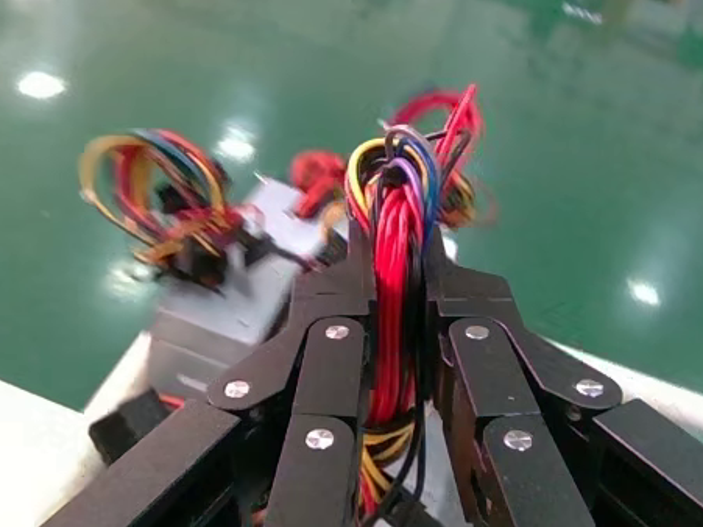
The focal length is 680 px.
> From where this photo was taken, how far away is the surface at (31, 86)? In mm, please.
Estimated at 2271 mm.
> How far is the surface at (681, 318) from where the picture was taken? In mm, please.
Close to 2282 mm.
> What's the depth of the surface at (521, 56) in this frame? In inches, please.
Estimated at 139.8 in.
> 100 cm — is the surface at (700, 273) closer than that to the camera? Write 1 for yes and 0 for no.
0
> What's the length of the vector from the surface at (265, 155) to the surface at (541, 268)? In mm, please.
Approximately 1019 mm.
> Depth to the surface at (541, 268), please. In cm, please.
Estimated at 231.6 cm.
